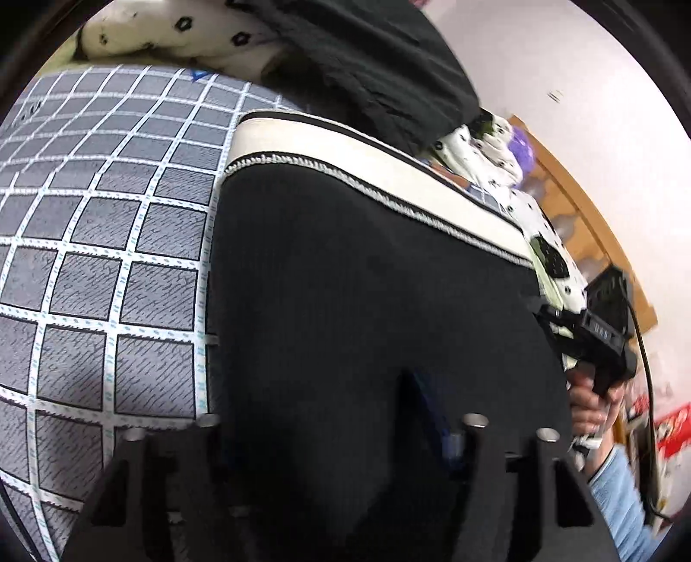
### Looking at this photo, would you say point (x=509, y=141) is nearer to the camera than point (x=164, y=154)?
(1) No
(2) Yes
1

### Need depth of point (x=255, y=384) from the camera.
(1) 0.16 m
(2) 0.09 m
2

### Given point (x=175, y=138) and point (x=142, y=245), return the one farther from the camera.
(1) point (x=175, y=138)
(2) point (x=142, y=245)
1

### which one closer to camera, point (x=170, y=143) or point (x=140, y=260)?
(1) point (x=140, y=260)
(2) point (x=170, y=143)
1

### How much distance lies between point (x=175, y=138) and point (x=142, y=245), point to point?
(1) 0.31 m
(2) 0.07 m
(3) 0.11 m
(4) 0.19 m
3

